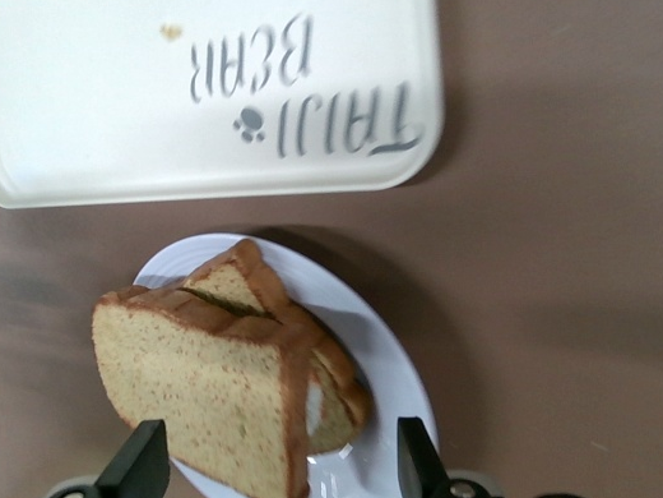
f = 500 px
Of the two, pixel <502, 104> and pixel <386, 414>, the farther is pixel <386, 414>.
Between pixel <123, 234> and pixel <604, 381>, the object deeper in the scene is pixel <123, 234>.
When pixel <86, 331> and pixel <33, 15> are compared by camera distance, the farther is pixel <86, 331>.
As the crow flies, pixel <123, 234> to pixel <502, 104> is 10.5 inches.
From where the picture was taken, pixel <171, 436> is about 11.1 inches away.
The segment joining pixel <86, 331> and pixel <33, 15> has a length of 9.5 inches.
